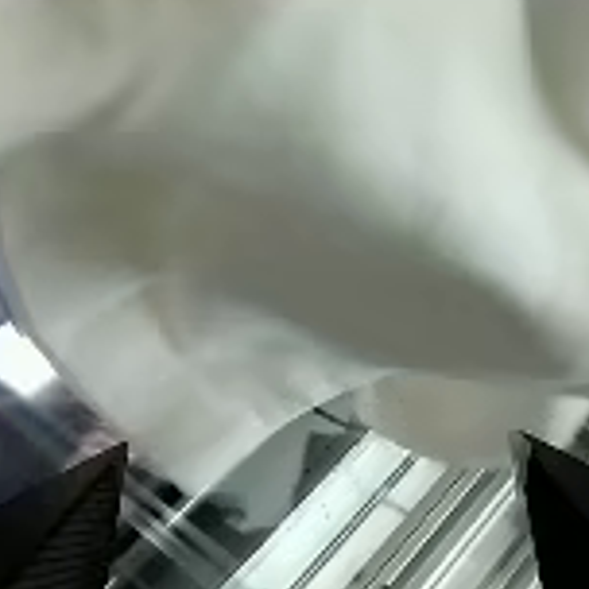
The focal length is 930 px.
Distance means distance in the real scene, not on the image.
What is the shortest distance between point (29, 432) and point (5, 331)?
1.30 inches

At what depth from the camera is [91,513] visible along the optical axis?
11.5 centimetres

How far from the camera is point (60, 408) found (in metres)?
0.25

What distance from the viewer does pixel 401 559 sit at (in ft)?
1.29

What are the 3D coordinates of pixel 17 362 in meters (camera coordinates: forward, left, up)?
(0.237, 0.070, -0.017)

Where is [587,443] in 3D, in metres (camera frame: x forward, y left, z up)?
(0.434, -0.138, -0.070)

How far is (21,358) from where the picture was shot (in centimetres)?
23.8

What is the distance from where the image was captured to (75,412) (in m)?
0.26

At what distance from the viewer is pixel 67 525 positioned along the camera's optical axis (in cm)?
10.7

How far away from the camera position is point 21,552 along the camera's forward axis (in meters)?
0.10

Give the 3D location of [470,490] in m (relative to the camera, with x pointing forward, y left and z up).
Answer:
(0.411, -0.079, -0.087)

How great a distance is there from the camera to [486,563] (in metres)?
0.43

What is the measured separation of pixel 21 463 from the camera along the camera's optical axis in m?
0.25
